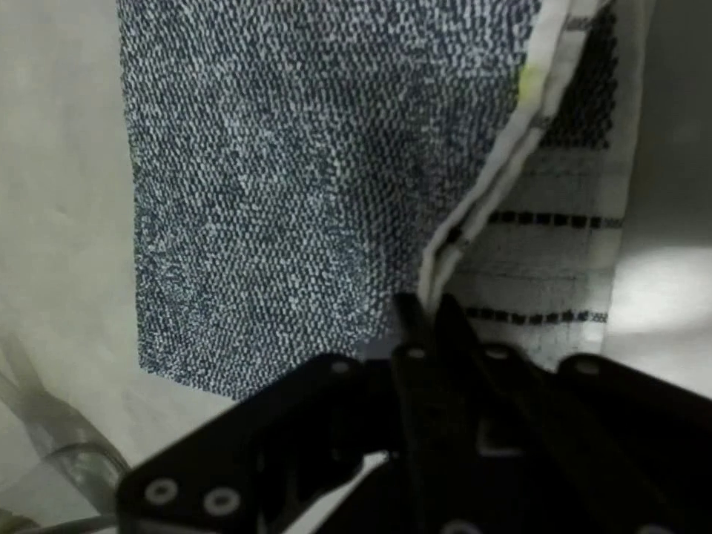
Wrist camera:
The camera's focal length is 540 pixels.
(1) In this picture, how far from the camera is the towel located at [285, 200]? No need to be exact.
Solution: approximately 24 cm
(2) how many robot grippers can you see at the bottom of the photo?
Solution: there is one gripper.
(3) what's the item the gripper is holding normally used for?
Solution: drying or wiping things
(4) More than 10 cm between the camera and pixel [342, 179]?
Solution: yes
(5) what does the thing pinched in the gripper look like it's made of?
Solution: woven fabric
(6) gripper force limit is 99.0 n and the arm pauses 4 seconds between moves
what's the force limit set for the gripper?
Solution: the gripper force limit is 99.0 n.
